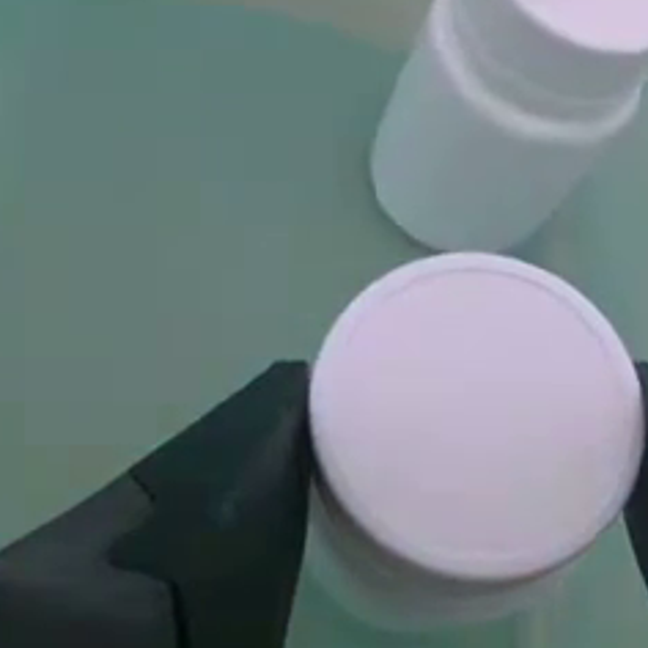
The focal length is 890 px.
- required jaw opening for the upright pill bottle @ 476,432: 1.4 inches
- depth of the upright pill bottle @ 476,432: 3.7 inches
